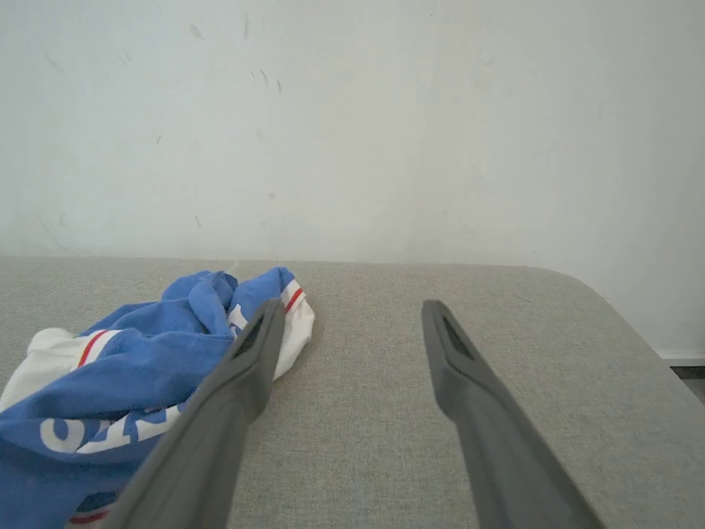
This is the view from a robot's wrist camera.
In this image, which is closer: the spot at pixel (259, 353) or the garment at (128, 389)? Use a full sentence. -> Comparing the spot at pixel (259, 353) with the garment at (128, 389), the nearer to the camera is the spot at pixel (259, 353).
How far apart, point to point, are the spot at pixel (259, 353) and the garment at (128, 389)? Use a full sentence. -> The actual distance between the spot at pixel (259, 353) and the garment at (128, 389) is close to 14.4 centimeters.
Distance of the spot at pixel (374, 170) relative to the spot at pixel (15, 318)? Use a full sentence. -> The straight-line distance between the spot at pixel (15, 318) and the spot at pixel (374, 170) is 44.7 centimeters.
Are the camera and the spot at pixel (463, 164) less than 100 centimeters apart? Write 1 for yes and 0 for no. -> 1
What's the depth of the spot at pixel (175, 477) in this frame? Tell me briefly. -> The depth of the spot at pixel (175, 477) is 6.1 centimeters.
